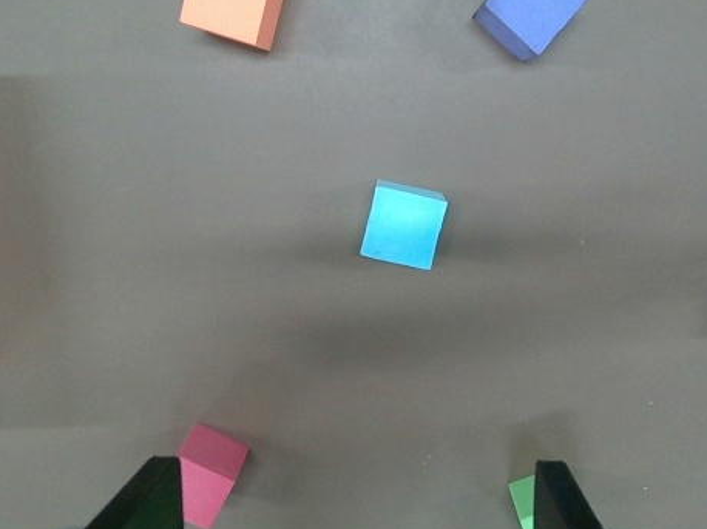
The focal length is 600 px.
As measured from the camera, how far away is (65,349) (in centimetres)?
59.9

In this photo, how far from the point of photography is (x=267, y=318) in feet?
1.91

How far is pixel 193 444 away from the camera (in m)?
0.58

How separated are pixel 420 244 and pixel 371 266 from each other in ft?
0.27

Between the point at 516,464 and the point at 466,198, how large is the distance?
282 mm

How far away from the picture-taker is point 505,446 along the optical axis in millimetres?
604

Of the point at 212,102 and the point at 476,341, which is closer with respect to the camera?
the point at 212,102

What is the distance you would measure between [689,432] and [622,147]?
0.998ft

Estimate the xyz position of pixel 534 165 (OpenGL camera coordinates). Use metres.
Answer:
(0.166, 0.090, -0.533)

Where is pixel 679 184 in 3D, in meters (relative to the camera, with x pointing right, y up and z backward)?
(0.303, 0.074, -0.530)

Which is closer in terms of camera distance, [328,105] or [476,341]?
[328,105]

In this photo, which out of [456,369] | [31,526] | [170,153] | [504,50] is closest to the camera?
[504,50]

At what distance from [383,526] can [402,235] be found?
330mm

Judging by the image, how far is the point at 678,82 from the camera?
0.51m

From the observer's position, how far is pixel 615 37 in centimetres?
50.2

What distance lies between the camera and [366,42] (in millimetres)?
514

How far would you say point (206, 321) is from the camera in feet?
1.92

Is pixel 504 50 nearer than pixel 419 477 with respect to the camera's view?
Yes

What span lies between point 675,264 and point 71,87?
0.58 metres

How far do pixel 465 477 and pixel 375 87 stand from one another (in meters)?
0.40

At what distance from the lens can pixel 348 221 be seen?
0.55 meters

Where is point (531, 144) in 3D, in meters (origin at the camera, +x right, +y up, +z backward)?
(0.161, 0.109, -0.528)

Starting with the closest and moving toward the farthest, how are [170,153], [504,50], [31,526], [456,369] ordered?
[504,50], [170,153], [456,369], [31,526]
